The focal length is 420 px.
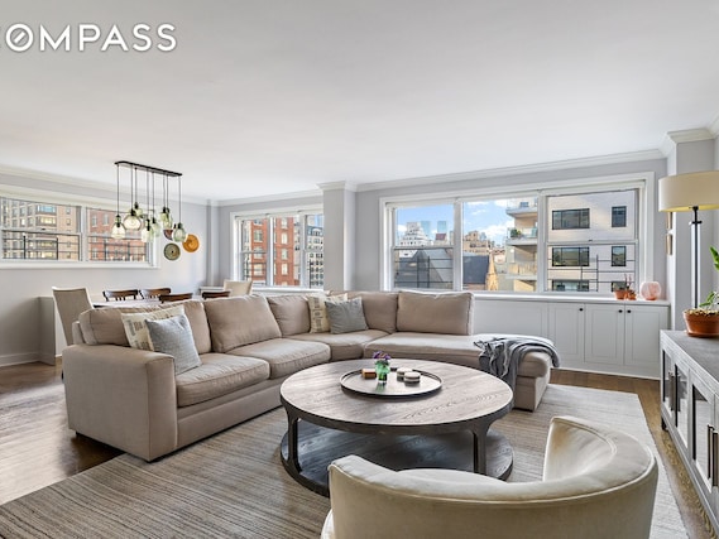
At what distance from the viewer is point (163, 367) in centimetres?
258

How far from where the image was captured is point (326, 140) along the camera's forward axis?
4157 millimetres

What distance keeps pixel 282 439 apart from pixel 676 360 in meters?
2.51

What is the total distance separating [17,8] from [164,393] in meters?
2.12

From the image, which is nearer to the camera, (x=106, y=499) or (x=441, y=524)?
(x=441, y=524)

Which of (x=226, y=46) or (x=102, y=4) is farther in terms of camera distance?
(x=226, y=46)

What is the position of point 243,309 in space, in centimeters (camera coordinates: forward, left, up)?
(400, 110, -38)

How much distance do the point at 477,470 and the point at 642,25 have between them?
2.40 m

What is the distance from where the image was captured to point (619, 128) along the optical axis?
3.83 metres

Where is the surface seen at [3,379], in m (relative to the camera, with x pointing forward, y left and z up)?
(4.47, 3.78, -1.17)

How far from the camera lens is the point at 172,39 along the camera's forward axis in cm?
228

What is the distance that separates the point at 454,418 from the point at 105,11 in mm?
2601

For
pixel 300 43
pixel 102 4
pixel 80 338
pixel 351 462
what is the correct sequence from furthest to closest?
pixel 80 338
pixel 300 43
pixel 102 4
pixel 351 462

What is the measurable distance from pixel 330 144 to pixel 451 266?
2.64 m

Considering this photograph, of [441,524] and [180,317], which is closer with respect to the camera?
[441,524]

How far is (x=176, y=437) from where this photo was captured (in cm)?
265

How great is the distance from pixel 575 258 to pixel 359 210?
303 cm

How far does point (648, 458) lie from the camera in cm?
91

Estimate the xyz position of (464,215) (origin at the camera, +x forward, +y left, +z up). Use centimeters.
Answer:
(589, -145, 75)

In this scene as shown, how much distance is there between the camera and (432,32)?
2.22m

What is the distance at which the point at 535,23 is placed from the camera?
7.01ft

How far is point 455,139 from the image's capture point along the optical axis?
4.12 metres

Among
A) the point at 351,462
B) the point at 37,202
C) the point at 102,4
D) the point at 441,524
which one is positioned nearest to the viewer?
the point at 441,524
